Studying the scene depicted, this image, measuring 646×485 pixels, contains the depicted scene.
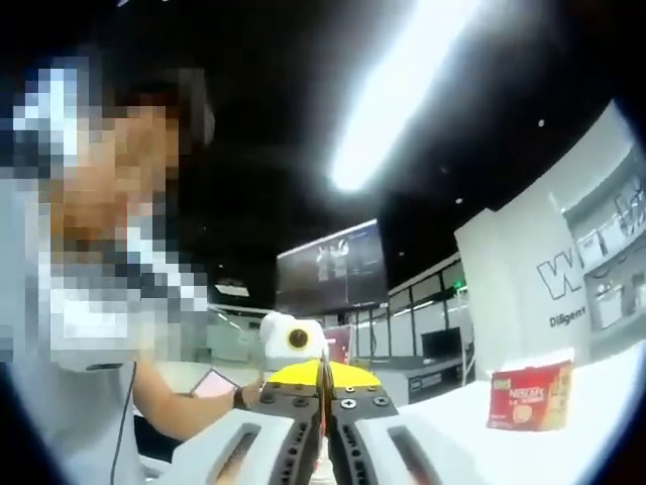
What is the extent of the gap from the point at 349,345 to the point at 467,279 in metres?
2.457

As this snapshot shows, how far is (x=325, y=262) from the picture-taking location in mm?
941

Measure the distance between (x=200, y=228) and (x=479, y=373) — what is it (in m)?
4.248

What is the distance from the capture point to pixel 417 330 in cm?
403.8

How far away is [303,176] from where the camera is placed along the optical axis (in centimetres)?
204.9

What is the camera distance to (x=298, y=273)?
3.392 feet

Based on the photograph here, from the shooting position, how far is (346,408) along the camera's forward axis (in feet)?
0.221

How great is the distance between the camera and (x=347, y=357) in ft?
2.405

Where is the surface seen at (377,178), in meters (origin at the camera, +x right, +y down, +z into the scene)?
(0.541, -0.843, 2.026)

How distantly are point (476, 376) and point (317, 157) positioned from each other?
3.107 meters

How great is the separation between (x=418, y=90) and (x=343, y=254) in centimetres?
138.3

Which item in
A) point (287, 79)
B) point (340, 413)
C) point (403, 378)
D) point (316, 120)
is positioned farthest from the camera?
point (403, 378)

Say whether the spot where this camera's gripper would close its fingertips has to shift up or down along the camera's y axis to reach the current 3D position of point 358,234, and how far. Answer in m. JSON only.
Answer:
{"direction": "up", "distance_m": 0.161}

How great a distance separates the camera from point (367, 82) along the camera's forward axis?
1.158m

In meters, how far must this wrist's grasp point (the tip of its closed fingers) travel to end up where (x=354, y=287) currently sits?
0.696

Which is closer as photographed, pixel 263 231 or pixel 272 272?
pixel 263 231

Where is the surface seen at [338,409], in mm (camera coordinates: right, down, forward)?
(6, 56, 67)

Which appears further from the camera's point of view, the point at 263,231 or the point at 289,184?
the point at 263,231

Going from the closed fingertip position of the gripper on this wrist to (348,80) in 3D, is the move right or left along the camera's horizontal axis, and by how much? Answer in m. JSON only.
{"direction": "right", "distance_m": 0.172}

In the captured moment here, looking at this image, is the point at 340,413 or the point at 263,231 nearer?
the point at 340,413

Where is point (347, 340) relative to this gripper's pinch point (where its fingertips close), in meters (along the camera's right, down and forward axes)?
(0.079, 0.246, 0.646)

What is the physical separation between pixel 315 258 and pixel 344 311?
0.962 ft

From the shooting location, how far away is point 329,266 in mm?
920

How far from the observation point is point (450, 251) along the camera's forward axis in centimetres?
320.1

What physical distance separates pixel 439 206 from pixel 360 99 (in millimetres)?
1623

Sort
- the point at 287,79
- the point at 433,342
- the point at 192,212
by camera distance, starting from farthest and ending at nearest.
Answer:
the point at 433,342, the point at 192,212, the point at 287,79

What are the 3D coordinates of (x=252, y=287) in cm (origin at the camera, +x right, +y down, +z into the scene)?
(-154.8, 57.9, 445.4)
